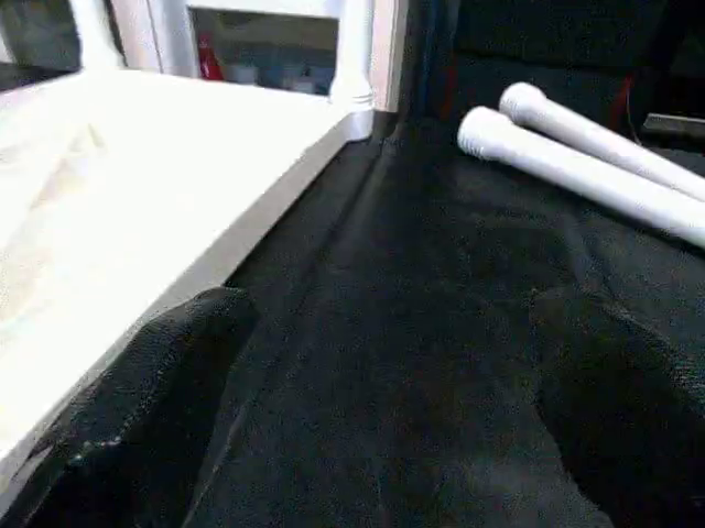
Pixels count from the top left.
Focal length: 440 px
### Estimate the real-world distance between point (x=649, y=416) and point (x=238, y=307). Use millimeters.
about 77mm

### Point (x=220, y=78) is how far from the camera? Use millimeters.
about 772mm

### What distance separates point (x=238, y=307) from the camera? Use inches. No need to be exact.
about 4in

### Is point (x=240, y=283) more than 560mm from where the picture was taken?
no

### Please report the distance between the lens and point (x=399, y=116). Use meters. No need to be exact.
about 0.58m

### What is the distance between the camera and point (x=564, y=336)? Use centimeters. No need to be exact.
about 9cm

